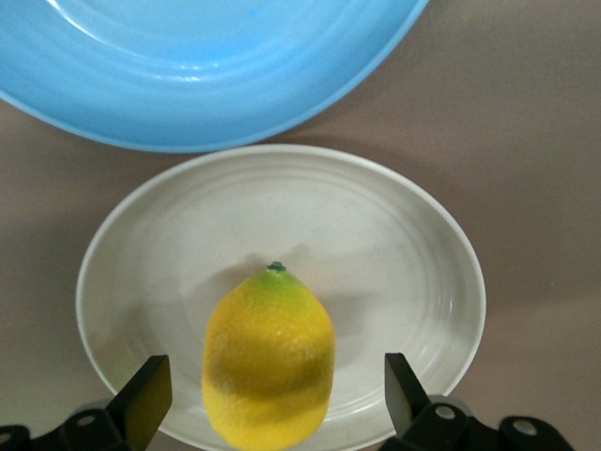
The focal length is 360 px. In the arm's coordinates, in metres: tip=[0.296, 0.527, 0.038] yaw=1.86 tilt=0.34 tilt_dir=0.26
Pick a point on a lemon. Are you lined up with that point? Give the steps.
Lemon: pixel (270, 362)
Where the gripper would land: (278, 359)
Offset right in the picture ≈ -0.001 m
Offset up in the picture ≈ 0.013 m
Picture right, in the arm's axes = (cos(yaw), sin(yaw)) = (cos(1.86), sin(1.86)) = (-0.285, 0.958)
Picture up, in the arm's axes = (-sin(yaw), cos(yaw)) = (-0.958, -0.285)
Move = offset right * picture right + offset up * picture up = -0.001 * (-0.285, 0.958) + 0.013 * (-0.958, -0.285) = (-0.012, -0.005) m
Target = tip + move = (0.296, 0.527) + (-0.012, -0.005) = (0.284, 0.522) m
Length of the move = sqrt((-0.012)^2 + (-0.005)^2) = 0.013 m
Lined up (within 0.02 m)? 0.013 < 0.02, so yes
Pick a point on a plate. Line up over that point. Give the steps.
Plate: pixel (385, 235)
Where the gripper would land: (278, 359)
Offset right in the picture ≈ 0.049 m
Offset up in the picture ≈ 0.048 m
Picture right, in the arm's axes = (cos(yaw), sin(yaw)) = (cos(1.86), sin(1.86)) = (-0.285, 0.958)
Picture up, in the arm's axes = (-sin(yaw), cos(yaw)) = (-0.958, -0.285)
Move = offset right * picture right + offset up * picture up = 0.049 * (-0.285, 0.958) + 0.048 * (-0.958, -0.285) = (-0.060, 0.033) m
Target = tip + move = (0.296, 0.527) + (-0.060, 0.033) = (0.236, 0.560) m
Length of the move = sqrt((-0.060)^2 + 0.033^2) = 0.068 m
Already lined up (within 0.02 m)? 0.068 >= 0.02, so no
